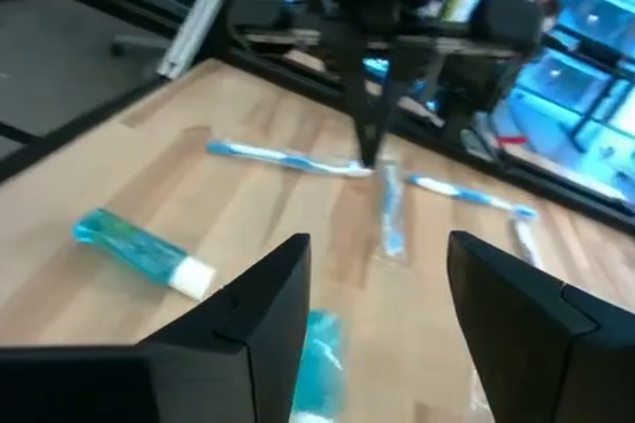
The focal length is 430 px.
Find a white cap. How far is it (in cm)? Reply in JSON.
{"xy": [193, 275], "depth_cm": 27.6}
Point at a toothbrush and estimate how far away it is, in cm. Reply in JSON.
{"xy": [222, 147], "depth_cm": 43.0}
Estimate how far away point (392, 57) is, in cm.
25.2
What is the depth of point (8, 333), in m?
0.23
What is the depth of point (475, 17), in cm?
24.7
